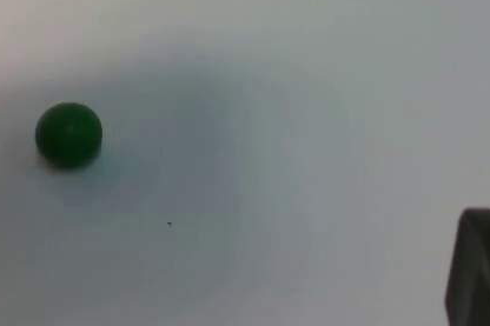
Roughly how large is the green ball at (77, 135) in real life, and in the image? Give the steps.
True span ≈ 4.2 cm
Opposite edges: (35, 135), (101, 135)
Span in pixels = 101 - 35 = 66 px
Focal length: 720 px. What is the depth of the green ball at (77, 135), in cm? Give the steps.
Depth = focal length × true span / span in pixels = 720 × 4.2 / 66 = 45.8 cm
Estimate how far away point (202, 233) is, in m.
0.444
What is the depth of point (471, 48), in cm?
55.7
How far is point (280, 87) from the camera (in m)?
0.533
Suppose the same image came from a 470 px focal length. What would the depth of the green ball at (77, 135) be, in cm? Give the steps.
Depth = focal length × true span / span in pixels = 470 × 4.2 / 66 = 29.9 cm
